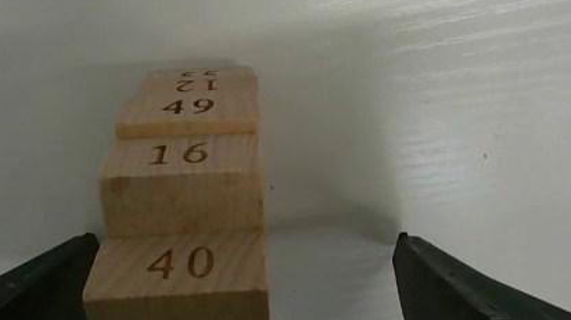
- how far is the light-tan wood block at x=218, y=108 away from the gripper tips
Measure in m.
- about 0.056m
